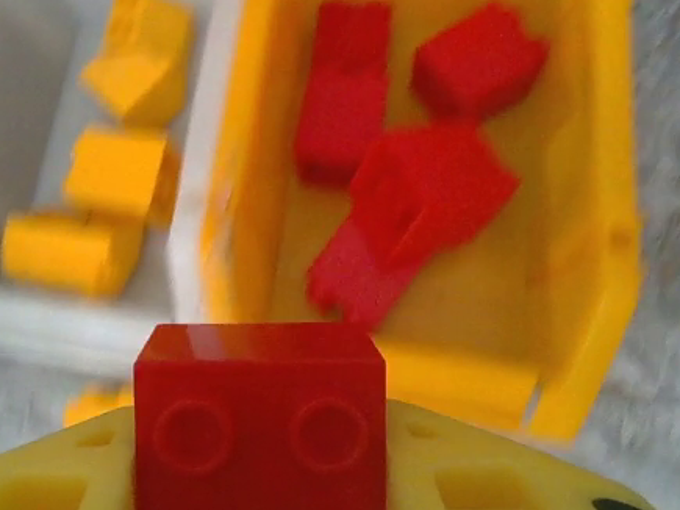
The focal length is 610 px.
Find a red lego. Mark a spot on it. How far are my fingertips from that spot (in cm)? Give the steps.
Where the fingertips would meet: at (259, 435), depth ~ 9.3 cm
Red lego: at (261, 418), depth ~ 7.2 cm
Forward = object depth - fingertip depth = 7.2 - 9.3 = -2.1 cm
Right of the fingertips ~ 0.0 cm
Down from the fingertips ~ -1.0 cm
Straight-line distance = sqrt(forward**2 + right**2 + down**2) = sqrt((-2.1)**2 + 0.0**2 + (-1.0)**2) = 2.3 cm
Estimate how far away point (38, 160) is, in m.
0.290
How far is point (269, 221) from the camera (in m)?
0.232
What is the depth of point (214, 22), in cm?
21.0
